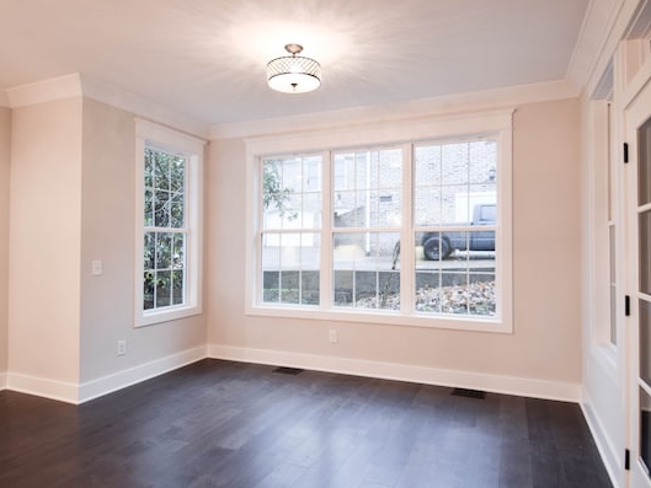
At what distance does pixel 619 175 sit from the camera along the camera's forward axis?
2.32 meters

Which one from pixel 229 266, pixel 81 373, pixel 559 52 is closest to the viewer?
pixel 559 52

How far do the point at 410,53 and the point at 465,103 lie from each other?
3.53 ft

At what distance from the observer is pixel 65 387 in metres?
3.65

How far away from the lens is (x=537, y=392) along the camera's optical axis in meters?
3.69

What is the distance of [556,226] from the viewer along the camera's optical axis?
12.0 feet

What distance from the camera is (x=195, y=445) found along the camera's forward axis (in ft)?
9.25

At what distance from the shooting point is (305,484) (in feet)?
7.70

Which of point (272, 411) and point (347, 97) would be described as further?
point (347, 97)

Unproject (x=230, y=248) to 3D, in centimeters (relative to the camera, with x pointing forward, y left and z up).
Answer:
(501, 110, -6)

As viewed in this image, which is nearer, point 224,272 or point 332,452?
point 332,452

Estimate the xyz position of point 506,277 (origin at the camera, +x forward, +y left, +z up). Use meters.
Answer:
(3.82, -1.62, -0.30)

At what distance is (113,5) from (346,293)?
315cm

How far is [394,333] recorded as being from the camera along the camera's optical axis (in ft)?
13.9

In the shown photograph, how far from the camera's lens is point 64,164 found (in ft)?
12.2

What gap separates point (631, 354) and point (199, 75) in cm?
349

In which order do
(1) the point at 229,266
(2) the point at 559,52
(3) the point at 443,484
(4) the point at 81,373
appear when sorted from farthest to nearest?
1. (1) the point at 229,266
2. (4) the point at 81,373
3. (2) the point at 559,52
4. (3) the point at 443,484

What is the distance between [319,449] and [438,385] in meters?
1.67

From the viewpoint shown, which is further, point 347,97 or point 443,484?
point 347,97

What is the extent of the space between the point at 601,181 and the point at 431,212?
150cm

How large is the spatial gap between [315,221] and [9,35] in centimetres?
295

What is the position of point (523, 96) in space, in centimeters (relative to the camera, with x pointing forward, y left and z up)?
(375, -174, 129)

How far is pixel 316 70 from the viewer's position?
9.79 feet
